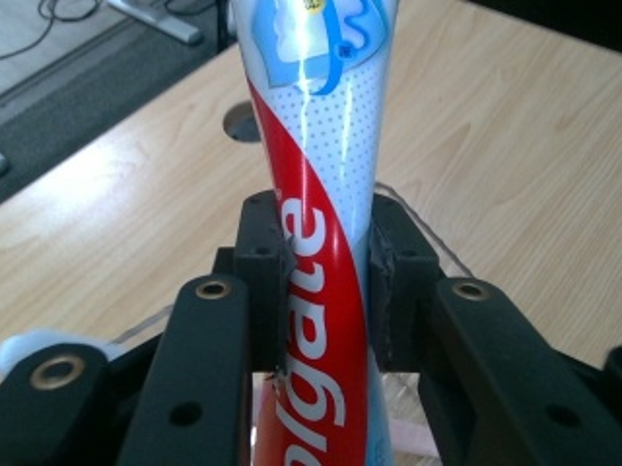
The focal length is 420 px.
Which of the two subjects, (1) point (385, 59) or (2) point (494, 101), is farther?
(2) point (494, 101)

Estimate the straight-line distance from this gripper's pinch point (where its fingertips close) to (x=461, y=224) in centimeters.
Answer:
18.6

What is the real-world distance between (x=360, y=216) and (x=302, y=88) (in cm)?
2.8

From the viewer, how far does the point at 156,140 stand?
317 millimetres

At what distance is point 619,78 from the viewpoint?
1.140ft

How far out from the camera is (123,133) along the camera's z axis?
12.68 inches

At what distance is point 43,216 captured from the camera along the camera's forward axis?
280 mm

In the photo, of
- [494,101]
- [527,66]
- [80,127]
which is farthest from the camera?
[80,127]

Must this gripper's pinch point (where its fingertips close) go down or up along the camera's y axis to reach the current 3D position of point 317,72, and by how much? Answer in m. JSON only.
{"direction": "up", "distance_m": 0.033}

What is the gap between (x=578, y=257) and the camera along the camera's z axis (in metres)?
0.260

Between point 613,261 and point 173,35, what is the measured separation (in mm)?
1455

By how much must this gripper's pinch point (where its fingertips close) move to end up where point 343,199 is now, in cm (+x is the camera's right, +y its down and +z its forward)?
(0.2, -0.9, -2.6)

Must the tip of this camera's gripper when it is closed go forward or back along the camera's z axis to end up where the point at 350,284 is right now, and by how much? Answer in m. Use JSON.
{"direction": "back", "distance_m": 0.024}

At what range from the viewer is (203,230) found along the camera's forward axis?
273 mm

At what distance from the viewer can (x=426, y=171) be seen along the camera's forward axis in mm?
297

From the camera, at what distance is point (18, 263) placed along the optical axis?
261 mm

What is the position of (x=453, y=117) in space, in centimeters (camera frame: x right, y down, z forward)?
(10.8, -8.8, 32.6)

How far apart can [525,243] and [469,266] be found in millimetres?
41

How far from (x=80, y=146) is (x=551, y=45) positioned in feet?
3.750

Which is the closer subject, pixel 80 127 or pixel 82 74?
pixel 80 127

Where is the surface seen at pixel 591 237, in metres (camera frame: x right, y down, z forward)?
(0.173, 0.003, 0.267)

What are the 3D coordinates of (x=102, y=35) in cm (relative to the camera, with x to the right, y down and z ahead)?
(-72.0, -68.0, 141.2)

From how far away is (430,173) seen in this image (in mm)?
296

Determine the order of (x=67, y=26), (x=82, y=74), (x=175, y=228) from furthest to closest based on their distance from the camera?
(x=67, y=26)
(x=82, y=74)
(x=175, y=228)

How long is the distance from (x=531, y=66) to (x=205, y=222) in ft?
0.973

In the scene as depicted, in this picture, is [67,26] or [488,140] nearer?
[488,140]
